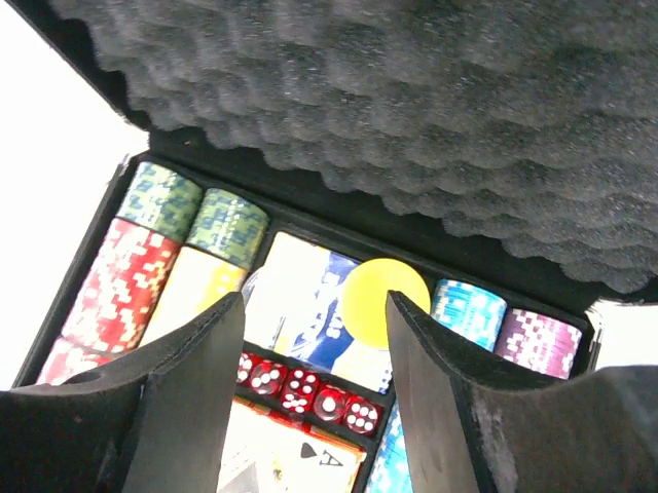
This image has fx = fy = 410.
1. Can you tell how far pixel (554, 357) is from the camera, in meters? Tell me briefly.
The camera is separated from pixel (554, 357) by 0.208 m.
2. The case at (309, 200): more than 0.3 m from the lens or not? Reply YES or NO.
NO.
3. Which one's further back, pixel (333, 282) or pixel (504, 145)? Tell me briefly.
Of pixel (333, 282) and pixel (504, 145), the more distant from the viewpoint is pixel (333, 282).
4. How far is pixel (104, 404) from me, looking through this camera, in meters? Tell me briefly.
Pixel (104, 404) appears at a camera distance of 0.057 m.
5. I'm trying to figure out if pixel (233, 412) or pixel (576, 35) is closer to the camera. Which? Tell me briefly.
From the camera's viewpoint, the closer of pixel (233, 412) and pixel (576, 35) is pixel (576, 35).
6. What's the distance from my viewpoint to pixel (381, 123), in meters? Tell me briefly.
The camera sees pixel (381, 123) at a depth of 0.145 m.
